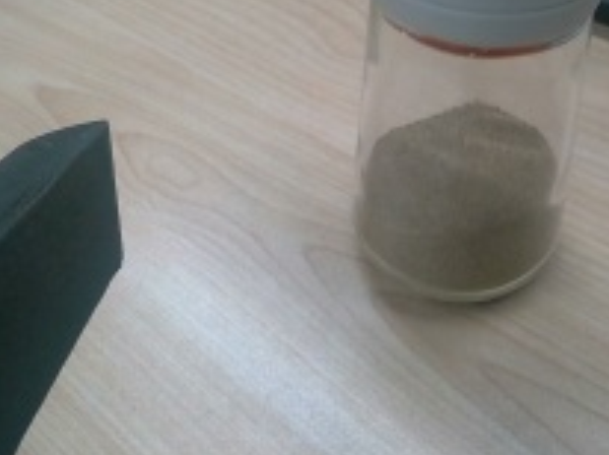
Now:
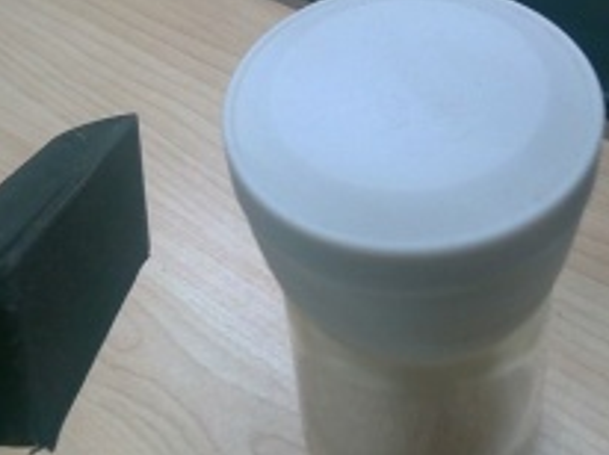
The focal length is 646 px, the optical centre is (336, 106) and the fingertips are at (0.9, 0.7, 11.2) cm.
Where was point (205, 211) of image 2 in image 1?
[249, 86]
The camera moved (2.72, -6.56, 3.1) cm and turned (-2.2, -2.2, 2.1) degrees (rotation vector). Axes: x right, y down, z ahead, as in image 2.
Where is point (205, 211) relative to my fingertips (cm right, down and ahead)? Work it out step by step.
Same point in image 1: (249, 86)
Lens distortion: small
Without the rotation = (249, 86) rotated by (2.2, 2.2, -2.1) degrees = (273, 64)
Disparity in y = 64 - 211 = -147 px
Pixels from centre = 64 - 106 = -42 px
Depth = (focal length · move down - pixels from centre · move ahead) / disparity = (646 · (-6.56) - (-42) · 3.1) / (-147) = (-4237.76 - (-130.2)) / (-147) = -4107.56 / (-147) = 27.9 cm
Right of the camera = (x - centre x) · depth / focal length = (205 - 336) · 27.9 / 646 = -5.7 cm
Down from the camera = (y - centre y) · depth / focal length = (211 - 106) · 27.9 / 646 = 4.5 cm
Offset = (right, down, depth) - fingertips = (-5.7, 4.5, 27.9) - (0.9, 0.7, 11.2) = (-6.6, 3.8, 16.7) cm
If I closed now, would that point be between the fingertips? no
